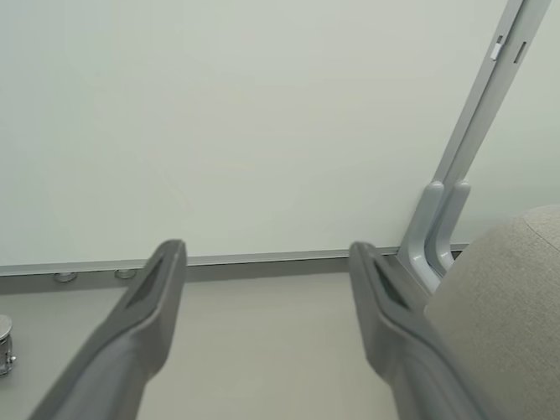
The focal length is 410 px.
Operator: Now find how far point (x=284, y=98) is from point (x=313, y=361).
A. 421 millimetres
B. 946 millimetres
C. 631 millimetres
Robot: A
Operator: Which one is deeper in the image, point (x=329, y=370) or point (x=188, y=14)?
A. point (x=188, y=14)
B. point (x=329, y=370)
Robot: B
Operator: Given point (x=499, y=284) and point (x=313, y=361), return the one closer to the camera.
A. point (x=499, y=284)
B. point (x=313, y=361)
Robot: A
